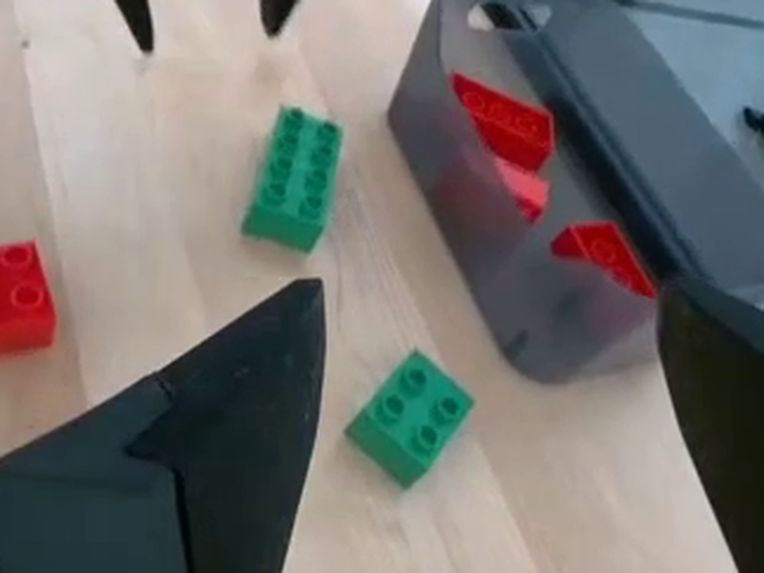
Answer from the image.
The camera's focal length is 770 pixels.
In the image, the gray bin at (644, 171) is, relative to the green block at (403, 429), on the right.
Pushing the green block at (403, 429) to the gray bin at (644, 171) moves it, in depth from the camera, farther
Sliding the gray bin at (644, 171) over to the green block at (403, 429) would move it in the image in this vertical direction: down.
